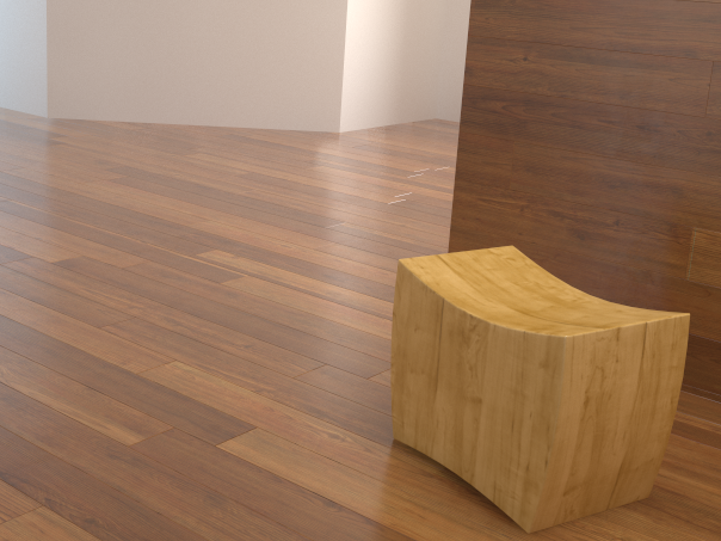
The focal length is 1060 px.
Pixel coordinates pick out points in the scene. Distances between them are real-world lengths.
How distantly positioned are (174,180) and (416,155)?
1.61 m

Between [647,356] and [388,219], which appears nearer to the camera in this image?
[647,356]

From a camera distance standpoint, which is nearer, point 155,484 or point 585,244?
point 155,484

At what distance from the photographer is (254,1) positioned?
641cm

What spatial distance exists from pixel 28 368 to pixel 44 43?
13.7ft

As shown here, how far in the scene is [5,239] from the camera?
3877 mm

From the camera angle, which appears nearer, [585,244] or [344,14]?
[585,244]

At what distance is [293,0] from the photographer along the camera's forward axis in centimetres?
643

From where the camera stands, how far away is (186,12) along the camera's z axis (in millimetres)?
6405

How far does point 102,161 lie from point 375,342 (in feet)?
8.92

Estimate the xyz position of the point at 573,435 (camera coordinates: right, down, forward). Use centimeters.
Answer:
(41, 32, 208)

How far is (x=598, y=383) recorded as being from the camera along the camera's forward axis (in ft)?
6.81

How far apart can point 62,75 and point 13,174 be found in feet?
5.68

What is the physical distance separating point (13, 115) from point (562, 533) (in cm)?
531

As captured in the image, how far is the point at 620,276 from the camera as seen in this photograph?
2.98 meters

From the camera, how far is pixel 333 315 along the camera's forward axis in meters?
3.32

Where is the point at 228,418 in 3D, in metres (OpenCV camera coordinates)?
(-0.32, 0.36, 2.55)

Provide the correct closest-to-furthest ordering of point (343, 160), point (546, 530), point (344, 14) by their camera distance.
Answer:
point (546, 530), point (343, 160), point (344, 14)

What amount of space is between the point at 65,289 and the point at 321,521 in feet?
5.20

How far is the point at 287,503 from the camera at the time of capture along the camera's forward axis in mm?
2188

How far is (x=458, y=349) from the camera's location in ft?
7.43

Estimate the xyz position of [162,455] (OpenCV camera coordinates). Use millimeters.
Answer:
(-438, 409, 2343)

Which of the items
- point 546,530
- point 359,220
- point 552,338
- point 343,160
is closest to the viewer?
point 552,338
